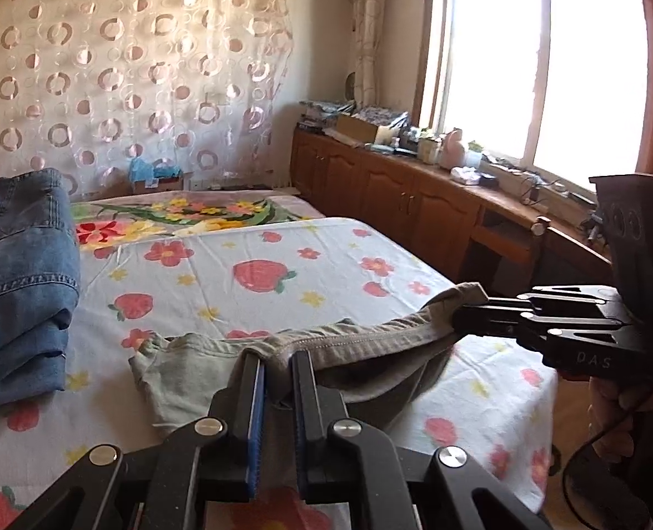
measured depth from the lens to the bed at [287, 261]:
0.445 meters.
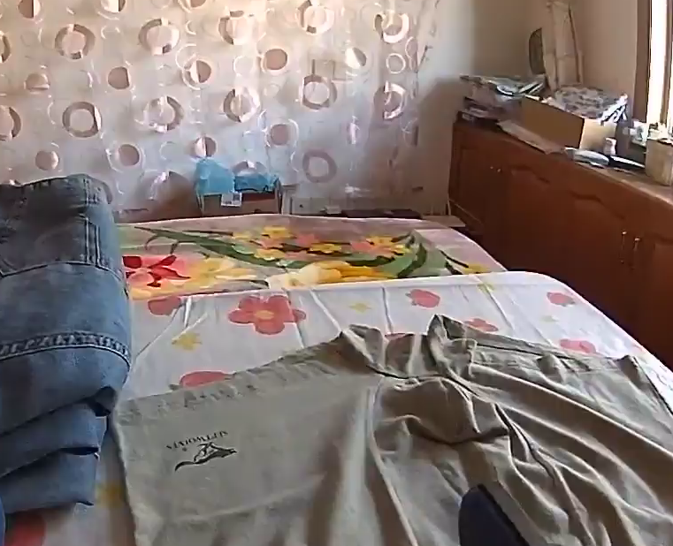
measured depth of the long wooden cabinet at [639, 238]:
1.363 meters.
